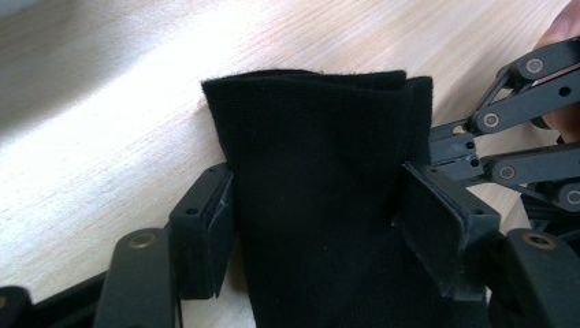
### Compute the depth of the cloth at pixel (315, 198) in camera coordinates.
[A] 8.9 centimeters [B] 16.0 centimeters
[A] 8.9 centimeters

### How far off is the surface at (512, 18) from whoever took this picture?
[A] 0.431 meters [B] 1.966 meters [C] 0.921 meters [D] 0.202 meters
[D] 0.202 meters

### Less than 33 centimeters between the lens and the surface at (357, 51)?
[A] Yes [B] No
[A] Yes

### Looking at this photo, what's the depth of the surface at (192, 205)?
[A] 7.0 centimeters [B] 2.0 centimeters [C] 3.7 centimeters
[A] 7.0 centimeters

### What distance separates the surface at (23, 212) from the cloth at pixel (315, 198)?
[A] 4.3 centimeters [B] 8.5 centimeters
[B] 8.5 centimeters

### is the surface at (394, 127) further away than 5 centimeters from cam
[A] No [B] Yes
[B] Yes

